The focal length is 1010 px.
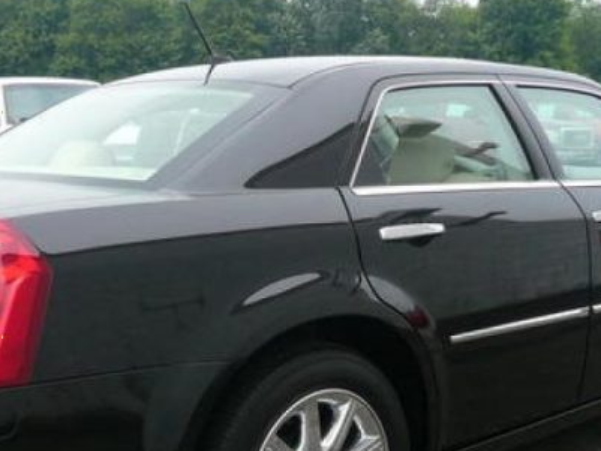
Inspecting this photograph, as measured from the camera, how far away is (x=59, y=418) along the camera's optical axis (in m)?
2.23

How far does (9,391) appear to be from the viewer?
219cm

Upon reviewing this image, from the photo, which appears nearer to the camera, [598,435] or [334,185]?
[334,185]

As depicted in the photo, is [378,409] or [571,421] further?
[571,421]

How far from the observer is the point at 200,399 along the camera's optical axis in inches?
94.6

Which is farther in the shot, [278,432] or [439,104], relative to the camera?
[439,104]

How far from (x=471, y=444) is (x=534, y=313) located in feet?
1.58

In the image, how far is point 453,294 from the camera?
9.98ft

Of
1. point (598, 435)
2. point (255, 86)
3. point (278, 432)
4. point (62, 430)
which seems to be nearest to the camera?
point (62, 430)

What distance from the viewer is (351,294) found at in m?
2.74

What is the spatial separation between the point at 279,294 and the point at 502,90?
1.45 metres

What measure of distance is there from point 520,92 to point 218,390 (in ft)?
5.99

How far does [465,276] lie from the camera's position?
122 inches

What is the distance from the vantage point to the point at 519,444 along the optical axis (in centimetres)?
337

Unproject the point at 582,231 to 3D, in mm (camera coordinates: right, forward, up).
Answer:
(991, 3569, -22)

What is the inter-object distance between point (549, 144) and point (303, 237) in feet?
4.52

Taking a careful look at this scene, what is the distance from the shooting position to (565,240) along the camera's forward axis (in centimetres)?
349

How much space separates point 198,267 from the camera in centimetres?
245

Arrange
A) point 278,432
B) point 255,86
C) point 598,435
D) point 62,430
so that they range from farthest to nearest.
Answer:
1. point 598,435
2. point 255,86
3. point 278,432
4. point 62,430

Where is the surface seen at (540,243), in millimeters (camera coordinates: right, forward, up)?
(800, 3383, -61)

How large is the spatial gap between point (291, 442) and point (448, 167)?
1091mm

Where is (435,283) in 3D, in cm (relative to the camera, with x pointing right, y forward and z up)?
(40, 299, -17)

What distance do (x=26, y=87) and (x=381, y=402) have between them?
11.2 meters
